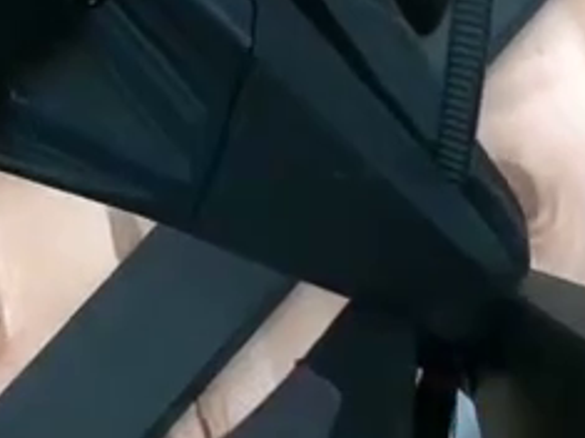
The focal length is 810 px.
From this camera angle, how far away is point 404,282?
0.089m

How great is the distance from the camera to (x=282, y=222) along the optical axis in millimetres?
95

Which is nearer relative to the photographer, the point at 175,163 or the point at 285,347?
the point at 175,163

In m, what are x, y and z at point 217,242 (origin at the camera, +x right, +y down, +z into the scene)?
(-0.009, 0.003, 0.102)

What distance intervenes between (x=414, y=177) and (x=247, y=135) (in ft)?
0.066

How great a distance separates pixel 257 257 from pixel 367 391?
3.4cm

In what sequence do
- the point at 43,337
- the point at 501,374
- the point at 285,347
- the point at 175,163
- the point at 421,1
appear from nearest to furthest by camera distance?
the point at 501,374, the point at 175,163, the point at 421,1, the point at 285,347, the point at 43,337

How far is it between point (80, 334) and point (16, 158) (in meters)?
0.176

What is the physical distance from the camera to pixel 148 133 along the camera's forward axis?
0.336ft

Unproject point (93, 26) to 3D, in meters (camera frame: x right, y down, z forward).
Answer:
(-0.026, -0.025, 0.106)

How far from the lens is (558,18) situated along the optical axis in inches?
10.41

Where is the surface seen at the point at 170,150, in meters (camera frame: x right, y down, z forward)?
(-0.015, -0.009, 0.101)

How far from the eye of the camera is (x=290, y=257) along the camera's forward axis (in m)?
0.096

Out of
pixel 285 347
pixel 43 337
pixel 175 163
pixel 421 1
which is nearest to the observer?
pixel 175 163

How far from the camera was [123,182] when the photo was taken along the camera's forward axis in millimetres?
106

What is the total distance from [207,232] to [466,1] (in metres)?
0.042

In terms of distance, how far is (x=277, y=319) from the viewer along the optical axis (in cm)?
26.1

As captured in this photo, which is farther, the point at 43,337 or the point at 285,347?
the point at 43,337

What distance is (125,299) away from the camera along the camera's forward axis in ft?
0.914

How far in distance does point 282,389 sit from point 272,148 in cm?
3.0

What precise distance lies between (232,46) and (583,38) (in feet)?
0.672

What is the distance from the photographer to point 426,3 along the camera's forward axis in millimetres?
181

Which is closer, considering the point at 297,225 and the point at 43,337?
the point at 297,225
